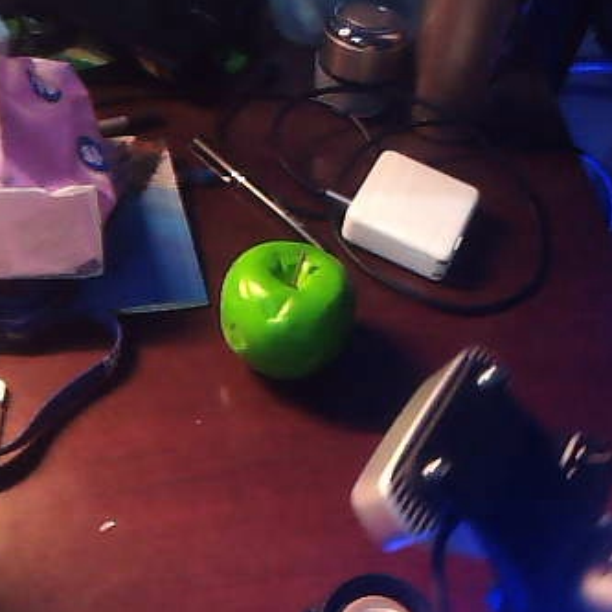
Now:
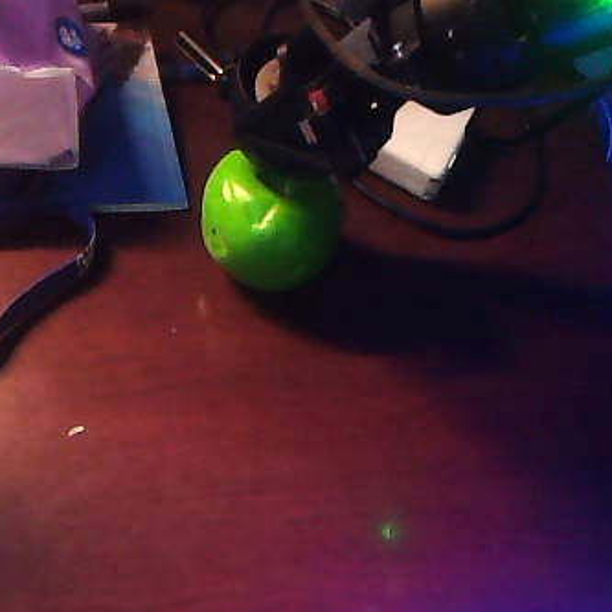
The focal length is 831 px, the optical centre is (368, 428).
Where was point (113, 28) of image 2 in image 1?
[131, 140]
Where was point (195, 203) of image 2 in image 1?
[215, 299]
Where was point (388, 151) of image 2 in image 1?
[395, 238]
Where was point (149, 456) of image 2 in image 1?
[177, 547]
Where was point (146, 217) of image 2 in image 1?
[168, 316]
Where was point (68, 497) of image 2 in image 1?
[101, 592]
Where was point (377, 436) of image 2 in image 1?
hidden
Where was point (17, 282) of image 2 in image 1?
[48, 385]
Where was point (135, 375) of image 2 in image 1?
[161, 468]
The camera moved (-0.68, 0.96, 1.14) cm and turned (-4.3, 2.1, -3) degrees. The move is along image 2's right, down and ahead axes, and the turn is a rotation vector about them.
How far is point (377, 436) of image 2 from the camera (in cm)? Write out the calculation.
Match in image 1: hidden, so can't triangulate
Depth by eye ≈ 47.6 cm
